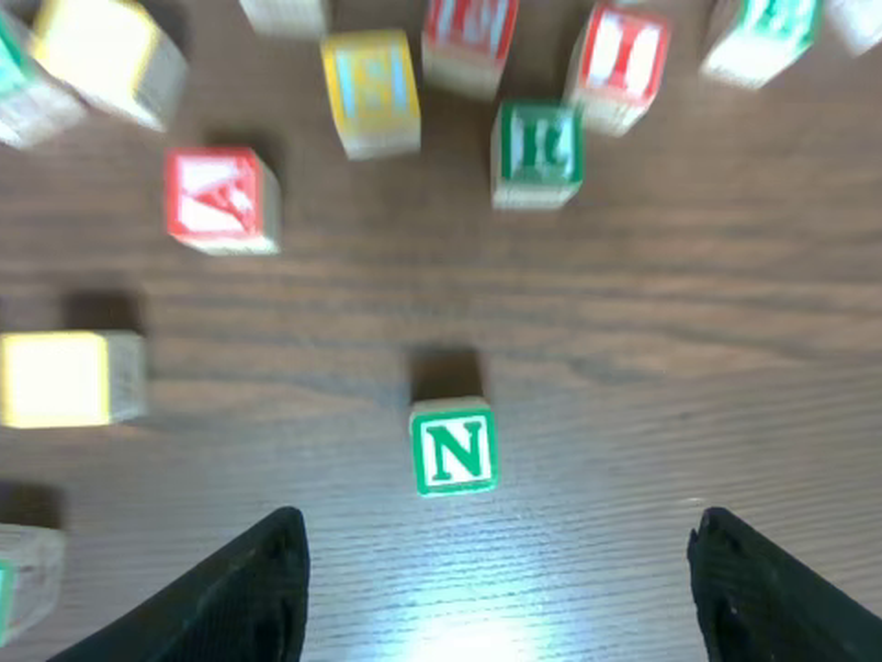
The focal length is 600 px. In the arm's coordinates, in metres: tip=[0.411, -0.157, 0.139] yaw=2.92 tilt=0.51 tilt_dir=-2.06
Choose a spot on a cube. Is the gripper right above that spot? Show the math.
Cube: pixel (72, 374)
Spot straight below the gripper: (443, 438)
Error right in the image ≈ -0.123 m
Error up in the image ≈ 0.021 m
Image right, in the arm's axes = (cos(yaw), sin(yaw)) = (cos(2.92), sin(2.92)) = (-0.976, 0.220)
Image up, in the arm's axes = (-sin(yaw), cos(yaw)) = (-0.220, -0.976)
Move = error right · image right + error up · image up = -0.123 · (-0.976, 0.220) + 0.021 · (-0.220, -0.976) = (0.115, -0.048) m
Target = tip + move = (0.411, -0.157) + (0.115, -0.048) = (0.526, -0.205) m
Distance to move = √(0.115² + (-0.048)²) = 0.125 m
Lined up (within 0.02 m)? 0.125 ≥ 0.02, so no
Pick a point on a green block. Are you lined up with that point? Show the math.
Green block: pixel (451, 423)
Spot straight below the gripper: (443, 438)
Error right in the image ≈ 0.002 m
Error up in the image ≈ 0.005 m
Image right, in the arm's axes = (cos(yaw), sin(yaw)) = (cos(2.92), sin(2.92)) = (-0.976, 0.220)
Image up, in the arm's axes = (-sin(yaw), cos(yaw)) = (-0.220, -0.976)
Move = error right · image right + error up · image up = 0.002 · (-0.976, 0.220) + 0.005 · (-0.220, -0.976) = (-0.003, -0.004) m
Target = tip + move = (0.411, -0.157) + (-0.003, -0.004) = (0.408, -0.161) m
Distance to move = √((-0.003)² + (-0.004)²) = 0.005 m
Lined up (within 0.02 m)? 0.005 < 0.02, so yes
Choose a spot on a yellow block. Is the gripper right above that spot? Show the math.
Yellow block: pixel (96, 35)
Spot straight below the gripper: (443, 438)
Error right in the image ≈ -0.117 m
Error up in the image ≈ 0.133 m
Image right, in the arm's axes = (cos(yaw), sin(yaw)) = (cos(2.92), sin(2.92)) = (-0.976, 0.220)
Image up, in the arm's axes = (-sin(yaw), cos(yaw)) = (-0.220, -0.976)
Move = error right · image right + error up · image up = -0.117 · (-0.976, 0.220) + 0.133 · (-0.220, -0.976) = (0.085, -0.156) m
Target = tip + move = (0.411, -0.157) + (0.085, -0.156) = (0.496, -0.313) m
Distance to move = √(0.085² + (-0.156)²) = 0.178 m
Lined up (within 0.02 m)? 0.178 ≥ 0.02, so no
